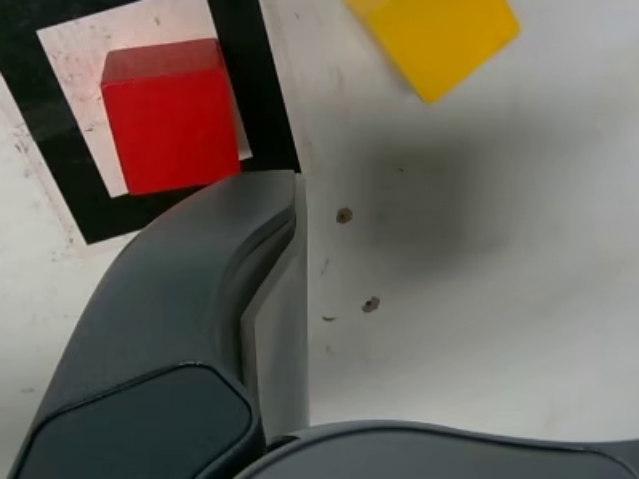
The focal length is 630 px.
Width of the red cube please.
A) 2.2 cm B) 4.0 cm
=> B
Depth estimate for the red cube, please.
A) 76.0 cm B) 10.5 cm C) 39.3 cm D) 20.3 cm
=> D
